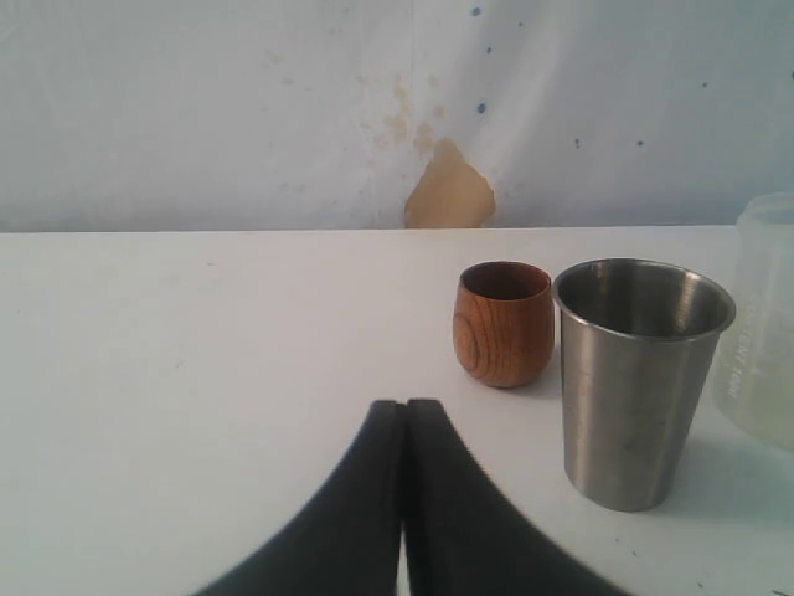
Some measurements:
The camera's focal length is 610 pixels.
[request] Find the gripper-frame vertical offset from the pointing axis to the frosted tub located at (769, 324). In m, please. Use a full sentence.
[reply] The gripper's vertical error to the frosted tub located at (769, 324), expressed in its own frame, is 0.085 m down.
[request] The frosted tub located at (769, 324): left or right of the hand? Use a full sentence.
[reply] The frosted tub located at (769, 324) is positioned to the gripper's right.
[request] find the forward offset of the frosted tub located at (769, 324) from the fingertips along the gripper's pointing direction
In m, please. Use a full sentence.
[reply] Moving straight along its axis, the tool tip reaches the level of the frosted tub located at (769, 324) after 0.228 m.
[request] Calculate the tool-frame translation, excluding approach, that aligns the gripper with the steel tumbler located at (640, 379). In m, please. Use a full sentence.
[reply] The sideways and vertical offset from the gripper's axis to the steel tumbler located at (640, 379) is 0.116 m right and 0.081 m down.
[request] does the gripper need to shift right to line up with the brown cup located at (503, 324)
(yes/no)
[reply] yes
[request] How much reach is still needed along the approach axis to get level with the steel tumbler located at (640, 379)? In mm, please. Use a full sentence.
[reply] To be level with the steel tumbler located at (640, 379), the gripper must still advance 158 mm.
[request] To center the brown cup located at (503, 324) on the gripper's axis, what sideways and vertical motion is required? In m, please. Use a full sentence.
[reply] Aligning the claw with the brown cup located at (503, 324) in the tool frame takes 0.070 m right and 0.104 m down.
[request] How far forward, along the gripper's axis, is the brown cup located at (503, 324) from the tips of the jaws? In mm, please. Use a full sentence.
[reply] Projected onto the approach axis, the distance from the fingertips to the brown cup located at (503, 324) comes to 267 mm.
